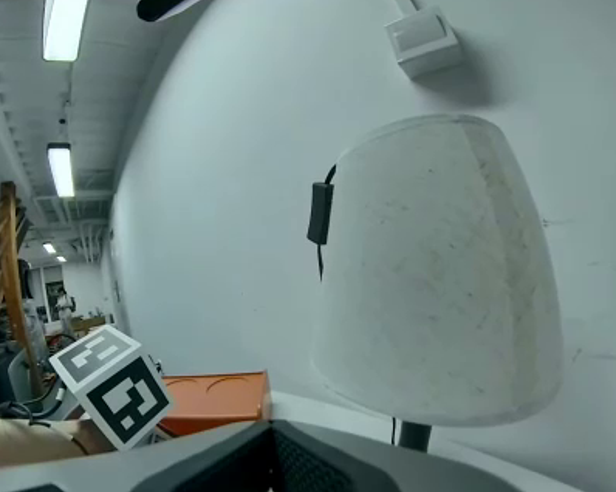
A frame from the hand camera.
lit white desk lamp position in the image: no lit white desk lamp in view
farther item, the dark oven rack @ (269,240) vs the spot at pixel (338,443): no dark oven rack in view
